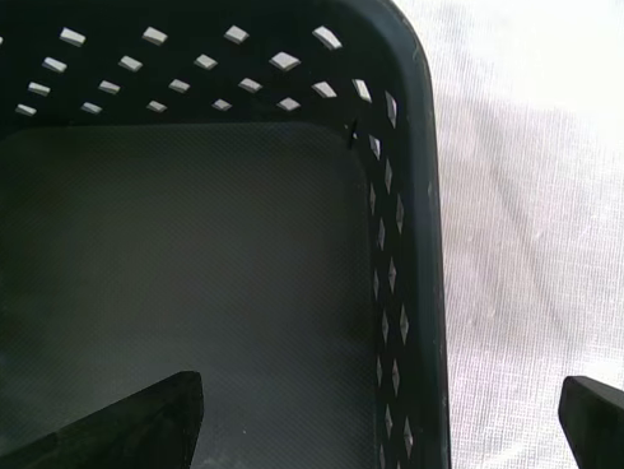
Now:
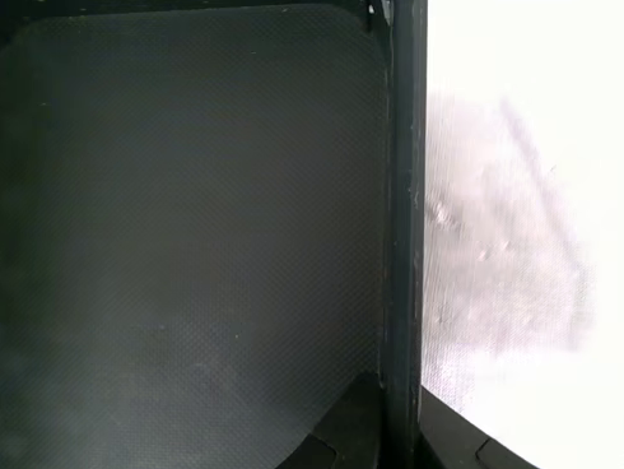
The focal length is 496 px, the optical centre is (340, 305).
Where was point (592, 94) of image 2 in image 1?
[585, 164]
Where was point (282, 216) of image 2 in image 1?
[272, 280]
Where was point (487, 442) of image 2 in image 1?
on the gripper
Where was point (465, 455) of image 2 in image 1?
on the gripper
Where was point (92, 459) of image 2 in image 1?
out of view
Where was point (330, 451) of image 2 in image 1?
on the gripper
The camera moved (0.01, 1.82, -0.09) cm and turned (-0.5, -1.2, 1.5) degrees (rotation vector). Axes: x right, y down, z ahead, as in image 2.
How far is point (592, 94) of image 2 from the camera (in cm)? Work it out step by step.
Match in image 1: (585, 164)
Lens distortion: small
With the camera's turn undone = (585, 164) rotated by (0.5, 1.2, -1.5) degrees = (595, 151)
Shift in y = 151 - 94 = 57 px
Pixels from centre = 151 - 305 = -154 px
Depth = (focal length × move down - pixels from centre × move ahead) / shift = (496 × 1.82 - (-154) × (-0.09)) / 57 = (902.72 - 13.86) / 57 = 888.86 / 57 = 15.6 cm
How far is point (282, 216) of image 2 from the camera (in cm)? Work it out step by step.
Match in image 1: (272, 280)
Lens distortion: small
With the camera's turn undone = (272, 280) rotated by (0.5, 1.2, -1.5) degrees = (282, 277)
Shift in y = 277 - 216 = 61 px
Pixels from centre = 277 - 305 = -28 px
Depth = (focal length × move down - pixels from centre × move ahead) / shift = (496 × 1.82 - (-28) × (-0.09)) / 61 = (902.72 - 2.52) / 61 = 900.2 / 61 = 14.8 cm
